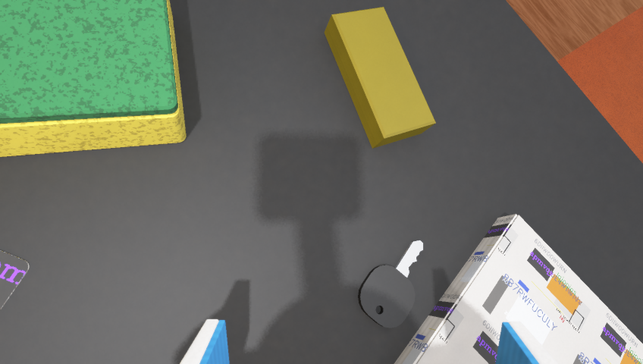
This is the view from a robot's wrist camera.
So how far away from us is the block at <377, 76> in this picture? Answer in millimeters.
182
Please determine whether the key at <390, 290> is closer to the camera than the sponge at <88, 76>. (yes/no)
no
is the point at <355, 121> closer than 370 mm to the camera
(yes/no)
yes
What's the distance from my viewpoint to the point at <420, 133>? Answer in millimeters.
197
Does the point at <146, 16> sit beyond the 300 mm mark from the camera? (yes/no)
no
From the camera, how far is the point at <500, 281>? Answer in millimeters.
174
Estimate how far from the lens the point at <641, 248> is. Answer in millimeters.
224
How far from the camera would you say the point at <369, 201> is? Answer in millimeters.
182
